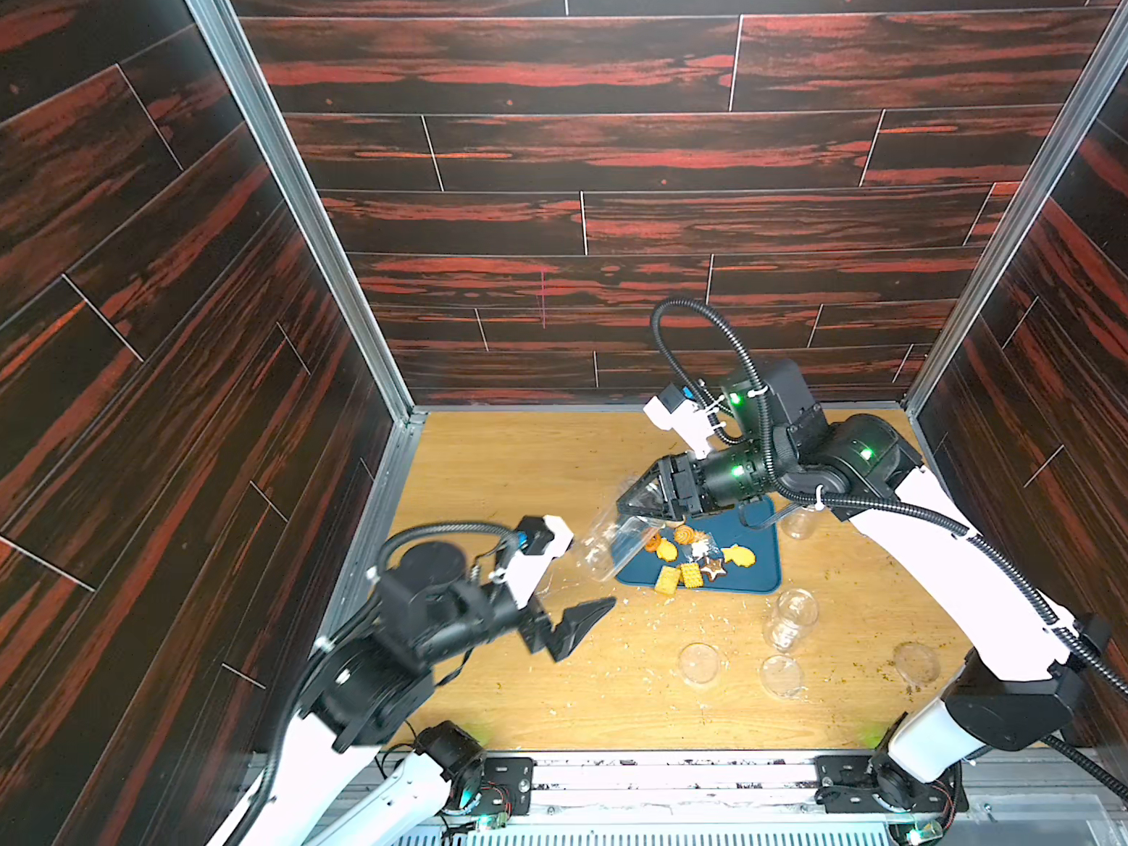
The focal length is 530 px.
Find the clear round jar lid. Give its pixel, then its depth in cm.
(922, 669), 85.6 cm
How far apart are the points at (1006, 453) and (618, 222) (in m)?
0.798
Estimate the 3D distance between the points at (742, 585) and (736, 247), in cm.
60.0
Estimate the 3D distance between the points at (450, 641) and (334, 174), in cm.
77.8
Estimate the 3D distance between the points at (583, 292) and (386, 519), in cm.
59.9
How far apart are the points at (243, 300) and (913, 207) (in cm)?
104.6
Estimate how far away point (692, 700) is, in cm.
82.9
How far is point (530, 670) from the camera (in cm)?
85.9
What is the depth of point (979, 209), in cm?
90.4
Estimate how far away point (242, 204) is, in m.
0.764
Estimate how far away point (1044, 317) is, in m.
0.855
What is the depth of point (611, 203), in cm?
87.4
